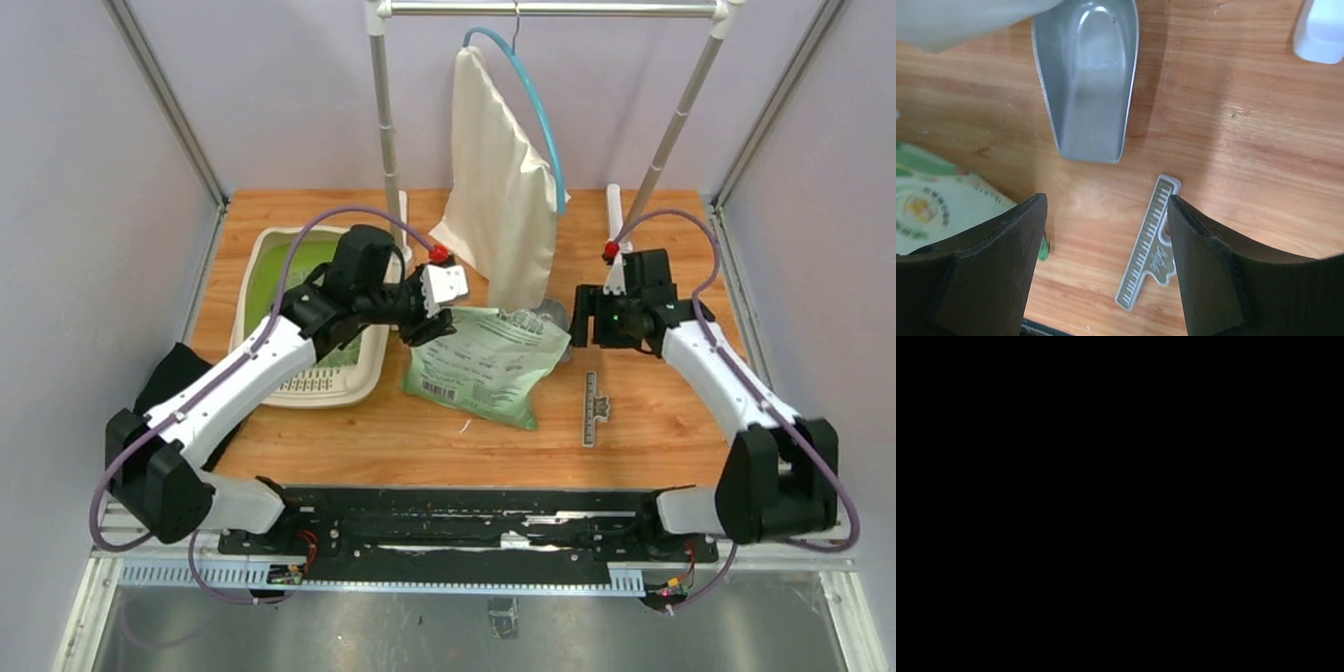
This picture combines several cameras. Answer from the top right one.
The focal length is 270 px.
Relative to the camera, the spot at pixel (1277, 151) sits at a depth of 22 centimetres.
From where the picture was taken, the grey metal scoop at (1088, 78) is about 23 centimetres away.
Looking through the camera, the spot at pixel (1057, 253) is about 30 centimetres away.
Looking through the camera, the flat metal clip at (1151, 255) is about 25 centimetres away.
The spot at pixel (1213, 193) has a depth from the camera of 24 centimetres.
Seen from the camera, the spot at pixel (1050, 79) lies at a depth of 22 centimetres.
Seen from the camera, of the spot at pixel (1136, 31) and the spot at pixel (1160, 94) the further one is the spot at pixel (1160, 94).
